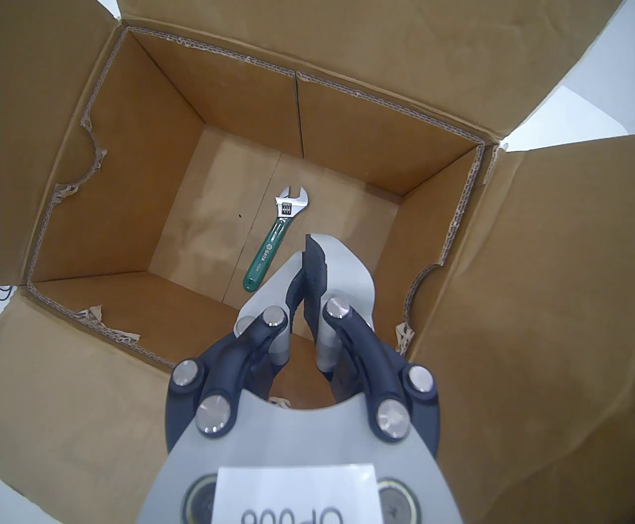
In this picture, how far from the camera is the wrench at (275, 236)?
Answer:
~0.310 m
Straight-line distance, the wrench at (275, 236) to the box at (347, 124)?
Answer:
~0.160 m
I'd like the distance from the camera to the box at (347, 124).
Answer:
~0.203 m
